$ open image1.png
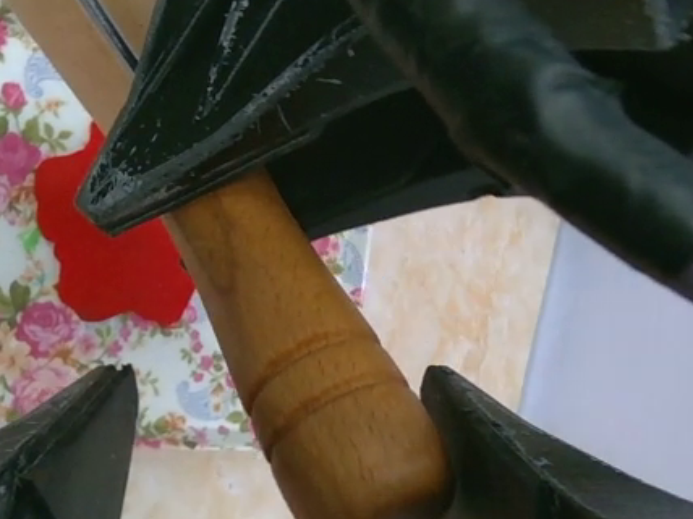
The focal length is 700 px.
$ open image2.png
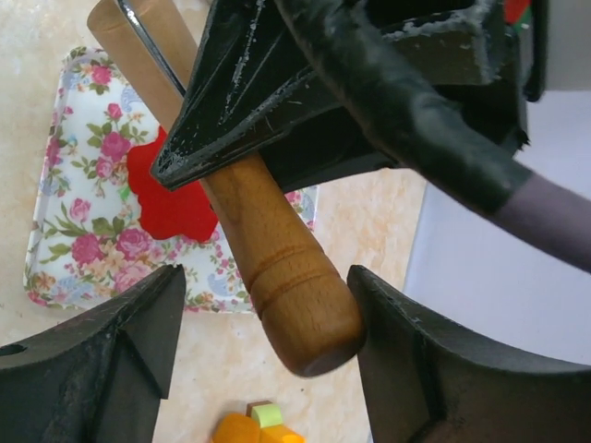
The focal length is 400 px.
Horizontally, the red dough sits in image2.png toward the left.
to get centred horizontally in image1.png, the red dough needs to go right.
